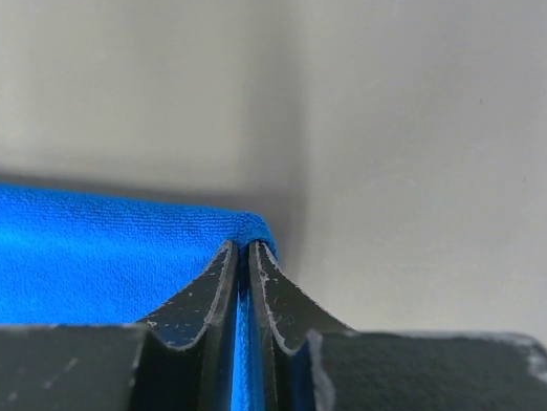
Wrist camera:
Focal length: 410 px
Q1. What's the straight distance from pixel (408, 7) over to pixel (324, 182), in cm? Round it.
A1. around 6 cm

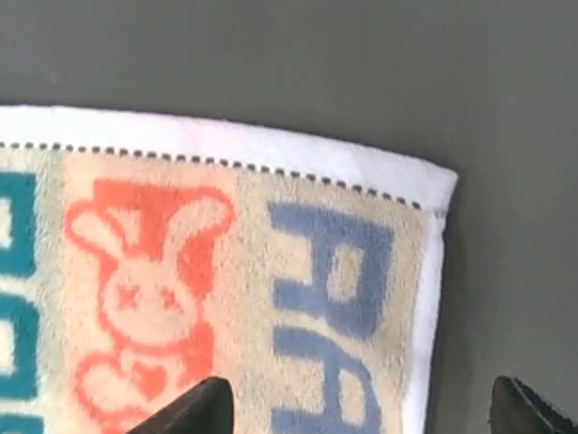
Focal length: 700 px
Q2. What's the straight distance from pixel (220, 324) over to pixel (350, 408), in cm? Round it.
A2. around 5 cm

